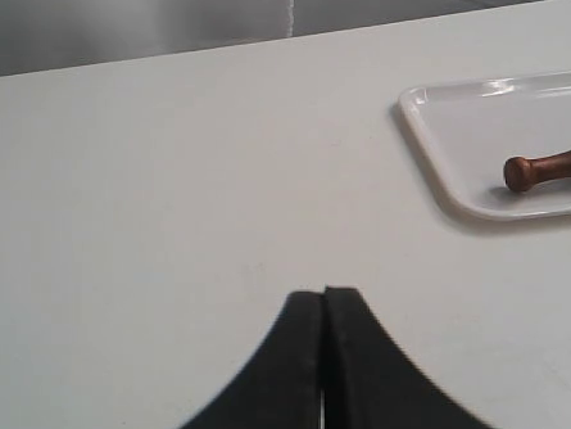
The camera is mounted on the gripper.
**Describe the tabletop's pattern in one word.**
Plain

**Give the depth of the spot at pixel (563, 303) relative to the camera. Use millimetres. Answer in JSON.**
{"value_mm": 341}

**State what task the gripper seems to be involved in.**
It seems to be picking up or placing a brown wooden object on a tray, though it isn't holding anything visible right now.

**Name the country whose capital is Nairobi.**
Nairobi is the capital of Kenya.

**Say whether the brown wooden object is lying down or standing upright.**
It is lying down.

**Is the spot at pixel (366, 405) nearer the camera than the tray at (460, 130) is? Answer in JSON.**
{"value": true}

